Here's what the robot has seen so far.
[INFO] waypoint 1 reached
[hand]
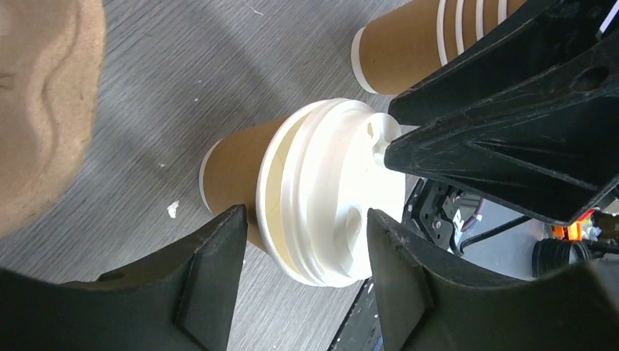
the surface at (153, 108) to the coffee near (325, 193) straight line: 11.9 centimetres.
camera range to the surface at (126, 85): 18.2 centimetres.
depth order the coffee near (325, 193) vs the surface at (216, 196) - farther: The surface at (216, 196).
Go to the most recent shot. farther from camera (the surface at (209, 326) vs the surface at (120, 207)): The surface at (120, 207).
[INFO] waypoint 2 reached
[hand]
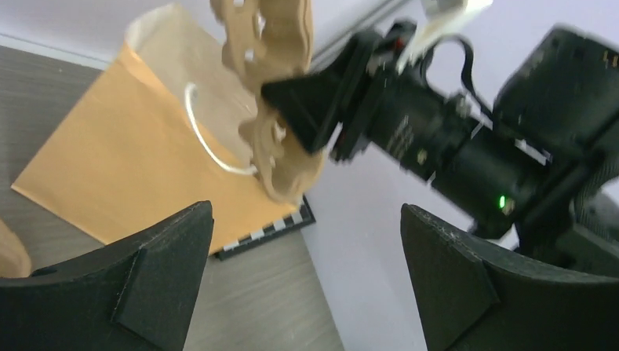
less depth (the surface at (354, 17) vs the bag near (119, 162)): The bag near (119, 162).
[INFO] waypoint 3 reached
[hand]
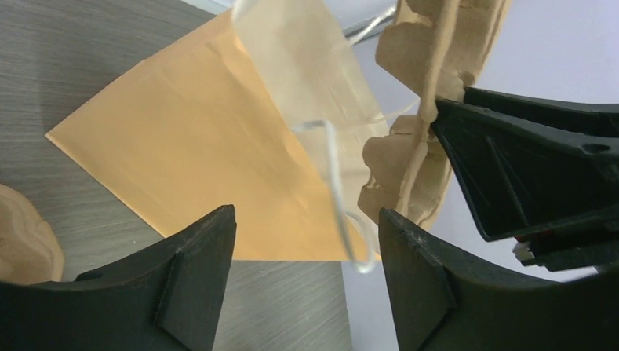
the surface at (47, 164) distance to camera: 32.2 centimetres.
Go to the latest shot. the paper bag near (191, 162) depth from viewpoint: 26.9 centimetres.
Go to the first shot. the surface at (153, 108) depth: 19.1 centimetres.
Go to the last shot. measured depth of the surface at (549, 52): 54.5 centimetres.
